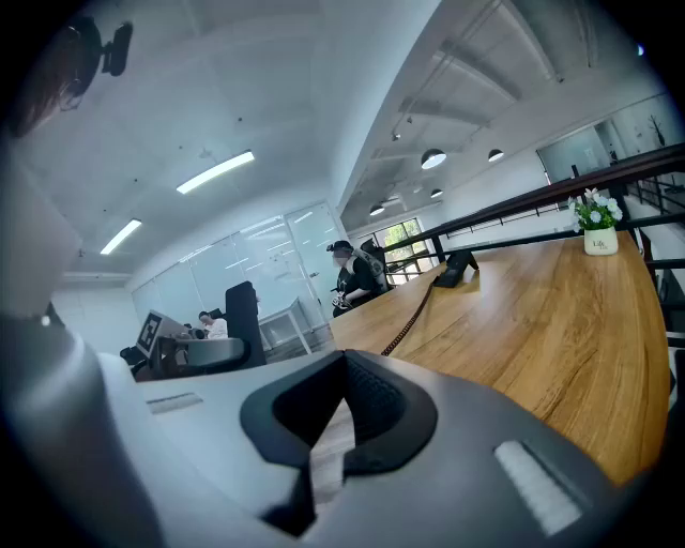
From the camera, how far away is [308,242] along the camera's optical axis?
304.6cm

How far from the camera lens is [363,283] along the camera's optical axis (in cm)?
162.3

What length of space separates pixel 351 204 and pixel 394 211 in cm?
133.4

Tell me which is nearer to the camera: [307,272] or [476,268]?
[476,268]

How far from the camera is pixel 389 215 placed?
4.645 m

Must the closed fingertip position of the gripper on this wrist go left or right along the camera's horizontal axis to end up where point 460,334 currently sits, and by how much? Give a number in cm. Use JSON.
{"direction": "right", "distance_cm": 28.2}

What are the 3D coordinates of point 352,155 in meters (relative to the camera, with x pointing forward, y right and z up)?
(1.752, 0.078, 1.457)

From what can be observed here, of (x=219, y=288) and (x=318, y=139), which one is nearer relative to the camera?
(x=318, y=139)

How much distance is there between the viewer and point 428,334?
0.397m

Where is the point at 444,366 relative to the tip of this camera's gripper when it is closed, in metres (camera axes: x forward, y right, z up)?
(0.163, 0.203, -0.133)

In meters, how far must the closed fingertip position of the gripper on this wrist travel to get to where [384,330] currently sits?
0.461

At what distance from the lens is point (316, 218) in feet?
9.933

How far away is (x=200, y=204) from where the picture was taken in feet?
8.156

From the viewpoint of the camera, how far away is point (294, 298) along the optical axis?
9.815 ft

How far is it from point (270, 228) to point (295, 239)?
0.556m

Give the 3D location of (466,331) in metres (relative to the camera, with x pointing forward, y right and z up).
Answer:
(0.329, 0.290, -0.140)

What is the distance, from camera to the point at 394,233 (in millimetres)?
4666

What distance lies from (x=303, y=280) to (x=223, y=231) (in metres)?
1.897

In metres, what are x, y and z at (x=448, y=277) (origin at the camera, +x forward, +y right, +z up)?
(0.608, 0.425, -0.018)

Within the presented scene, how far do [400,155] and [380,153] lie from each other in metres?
0.530

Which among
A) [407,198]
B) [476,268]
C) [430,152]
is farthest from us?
[407,198]

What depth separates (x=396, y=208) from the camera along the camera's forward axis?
4653 millimetres

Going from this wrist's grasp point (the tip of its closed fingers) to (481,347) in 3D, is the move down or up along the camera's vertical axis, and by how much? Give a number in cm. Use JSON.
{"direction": "down", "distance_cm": 9.9}

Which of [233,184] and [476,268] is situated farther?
[233,184]

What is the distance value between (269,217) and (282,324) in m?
2.076

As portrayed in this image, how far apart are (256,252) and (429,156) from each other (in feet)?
11.378

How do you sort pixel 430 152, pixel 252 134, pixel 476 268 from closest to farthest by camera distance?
1. pixel 476 268
2. pixel 252 134
3. pixel 430 152
